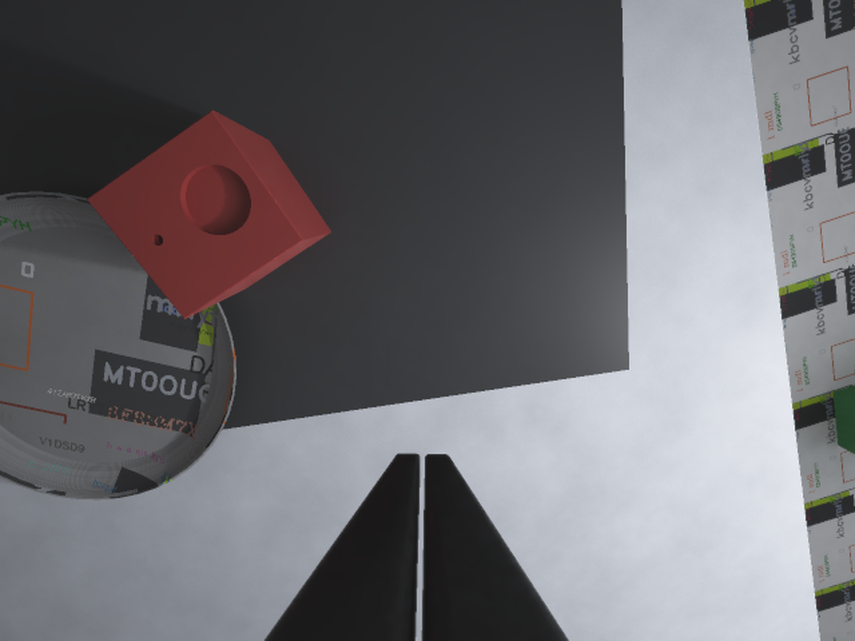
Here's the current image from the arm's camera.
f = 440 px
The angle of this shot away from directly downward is 14°.
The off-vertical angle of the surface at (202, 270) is 90°.
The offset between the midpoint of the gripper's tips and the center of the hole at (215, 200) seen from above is 10 centimeters.
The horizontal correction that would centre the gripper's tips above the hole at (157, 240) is 11 centimeters.
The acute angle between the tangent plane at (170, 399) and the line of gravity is 90°.
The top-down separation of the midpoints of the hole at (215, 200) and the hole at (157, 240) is 3 centimeters.
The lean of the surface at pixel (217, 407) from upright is 57°.
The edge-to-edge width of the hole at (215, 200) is 3 centimeters.
